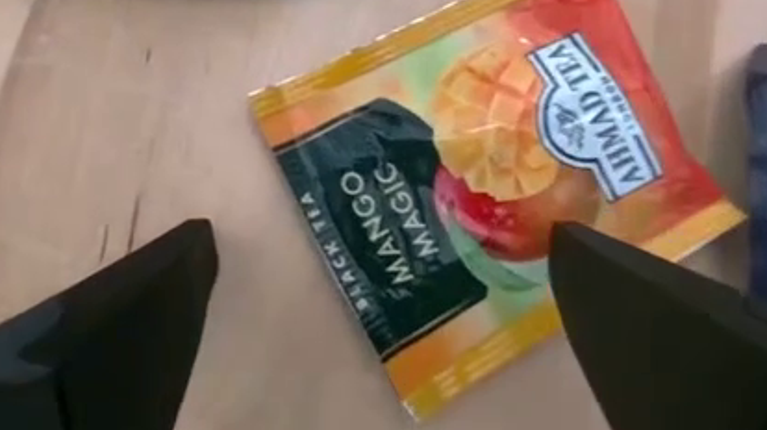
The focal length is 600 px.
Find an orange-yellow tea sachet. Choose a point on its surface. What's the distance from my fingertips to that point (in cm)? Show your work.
Where the fingertips would meet: at (384, 253), depth ≈ 11.0 cm
Orange-yellow tea sachet: at (482, 130), depth ≈ 10.3 cm
Ahead = object depth − fingertip depth = 10.3 − 11.0 = -0.7 cm
Right of the fingertips ≈ 1.6 cm
Down from the fingertips ≈ -2.2 cm
Straight-line distance = √(ahead² + right² + down²) = √((-0.7)² + 1.6² + (-2.2)²) = 2.8 cm
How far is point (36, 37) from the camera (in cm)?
9.9
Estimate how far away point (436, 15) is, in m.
0.11
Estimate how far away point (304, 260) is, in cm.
9.8
